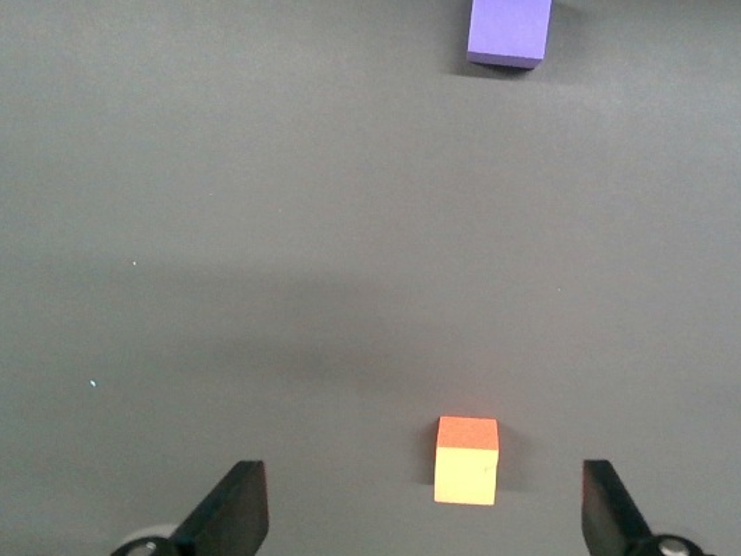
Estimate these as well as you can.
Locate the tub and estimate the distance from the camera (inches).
not found
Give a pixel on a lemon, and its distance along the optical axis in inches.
not in view
